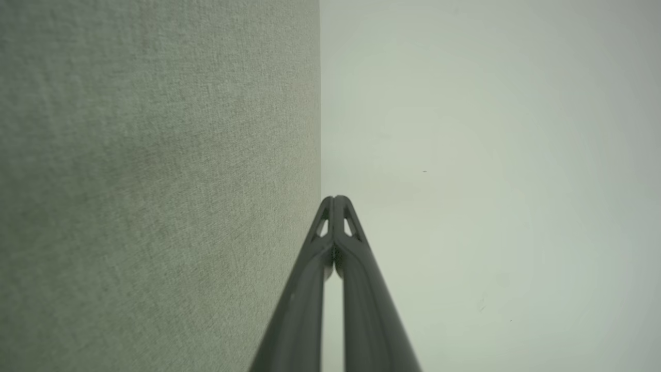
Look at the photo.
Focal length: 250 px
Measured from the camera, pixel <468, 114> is 35.3 centimetres away.
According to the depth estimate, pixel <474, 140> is 35.9 centimetres from the camera.
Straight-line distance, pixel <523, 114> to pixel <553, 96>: 4.6 centimetres.
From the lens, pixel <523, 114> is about 34.4 centimetres away.
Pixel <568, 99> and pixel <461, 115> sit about 15.0 centimetres from each other.
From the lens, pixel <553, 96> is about 33.3 centimetres away.
